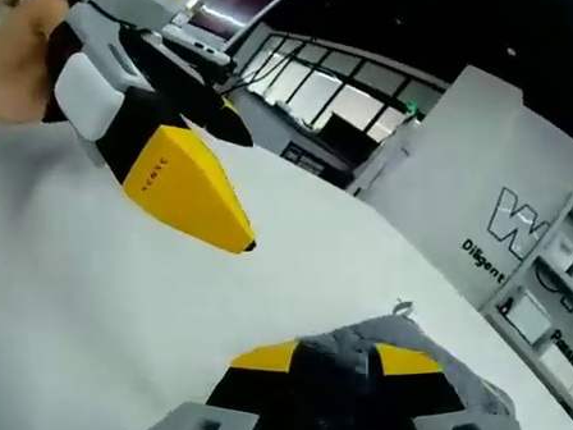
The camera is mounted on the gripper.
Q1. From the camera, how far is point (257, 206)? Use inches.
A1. It's about 13.3 inches away.

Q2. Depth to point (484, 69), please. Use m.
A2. I'd estimate 2.099 metres.

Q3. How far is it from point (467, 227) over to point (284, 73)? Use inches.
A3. About 194.3 inches, straight-line.

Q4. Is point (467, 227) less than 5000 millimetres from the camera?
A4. Yes.

